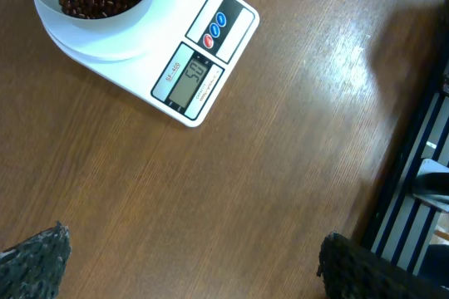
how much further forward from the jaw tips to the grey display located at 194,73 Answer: About 0.225 m.
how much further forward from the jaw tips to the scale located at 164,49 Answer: About 0.230 m.
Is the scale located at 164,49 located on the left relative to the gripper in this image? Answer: Yes.
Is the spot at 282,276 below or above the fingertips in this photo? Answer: Below.
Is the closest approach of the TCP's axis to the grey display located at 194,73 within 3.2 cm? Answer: Yes.
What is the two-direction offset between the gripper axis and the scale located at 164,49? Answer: 0.037 m to the left, 0.043 m up.
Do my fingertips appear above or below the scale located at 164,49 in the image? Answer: Below.
